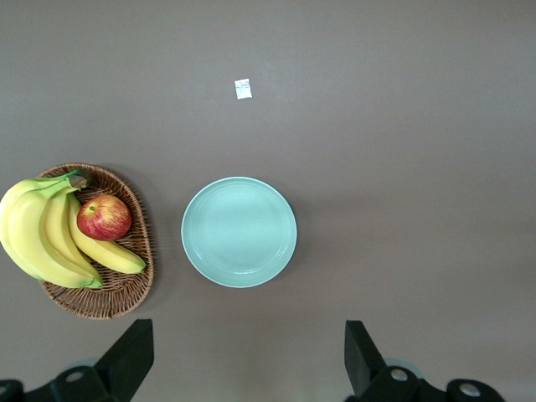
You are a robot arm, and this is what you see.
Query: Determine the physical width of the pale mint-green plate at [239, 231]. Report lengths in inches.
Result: about 7.8 inches
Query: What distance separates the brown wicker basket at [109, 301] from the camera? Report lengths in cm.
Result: about 58.6 centimeters
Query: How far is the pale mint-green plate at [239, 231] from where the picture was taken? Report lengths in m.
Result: about 0.578 meters
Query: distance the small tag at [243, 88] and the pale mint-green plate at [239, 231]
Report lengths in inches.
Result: about 9.6 inches
